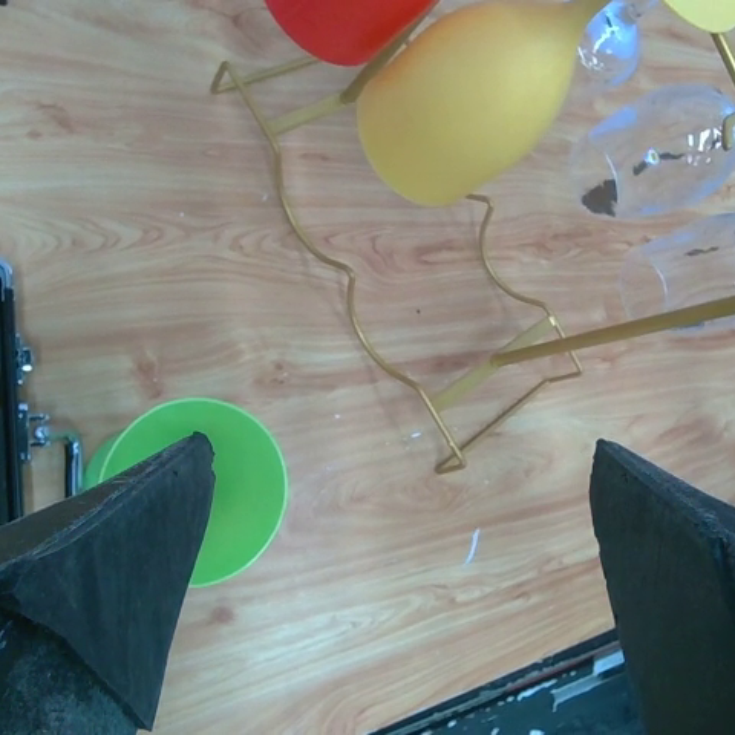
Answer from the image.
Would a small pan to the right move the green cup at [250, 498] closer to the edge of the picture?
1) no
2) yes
2
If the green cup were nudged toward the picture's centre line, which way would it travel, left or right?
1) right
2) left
1
